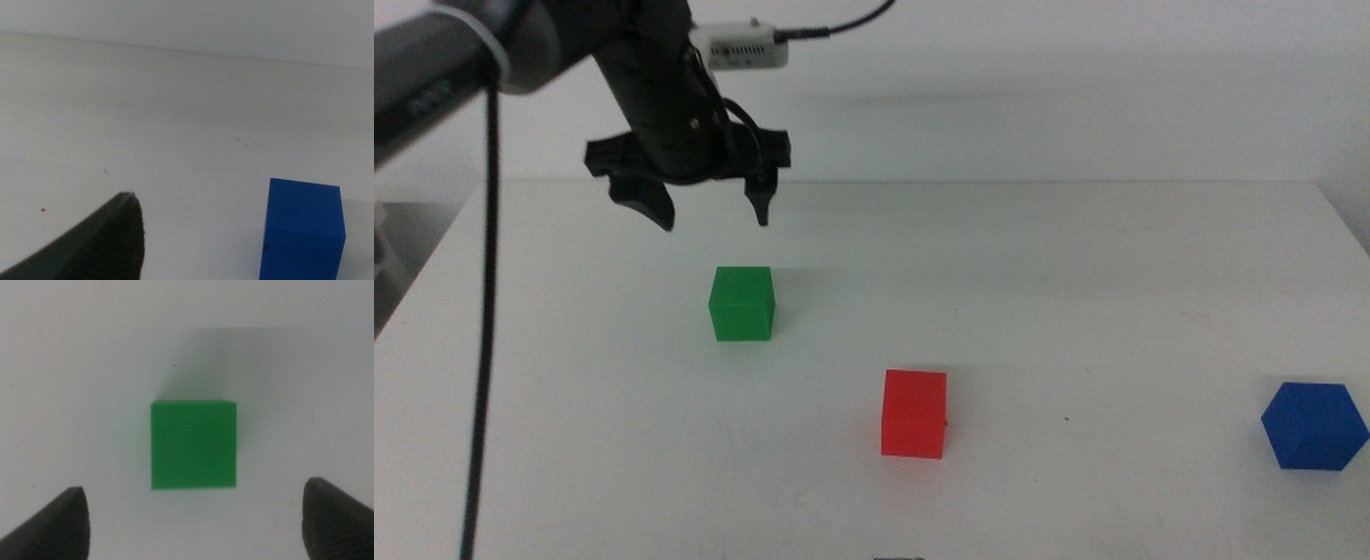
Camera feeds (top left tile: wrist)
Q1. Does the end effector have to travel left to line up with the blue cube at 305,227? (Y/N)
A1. N

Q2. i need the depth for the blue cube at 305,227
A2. 27 cm

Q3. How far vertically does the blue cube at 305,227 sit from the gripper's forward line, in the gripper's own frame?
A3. Down: 9 cm

